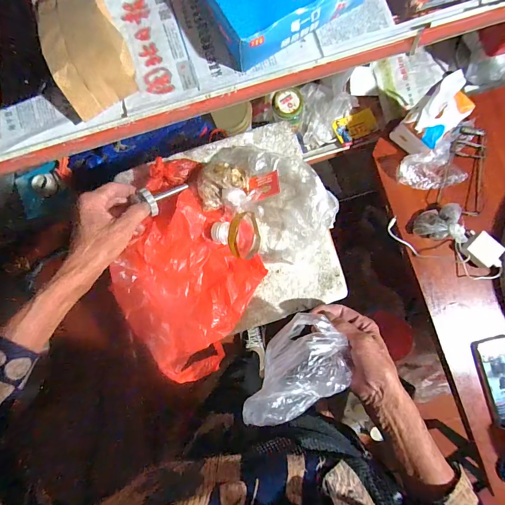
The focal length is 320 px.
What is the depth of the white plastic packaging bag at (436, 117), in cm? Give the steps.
Edges: (392, 142), (464, 74)
True size ≈ 19.9 cm
Size in pixels = √((464 - 392)² + (142 - 74)²) = 99 px
Depth = focal length × true size / size in pixels = 320 × 19.9 / 99 = 64.3 cm
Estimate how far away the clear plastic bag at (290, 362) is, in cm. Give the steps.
Edges: (297, 313), (296, 417)
True size ≈ 12.6 cm
Size in pixels = √((297 - 296)² + (417 - 313)²) = 104 px
Depth = focal length × true size / size in pixels = 320 × 12.6 / 104 = 38.8 cm
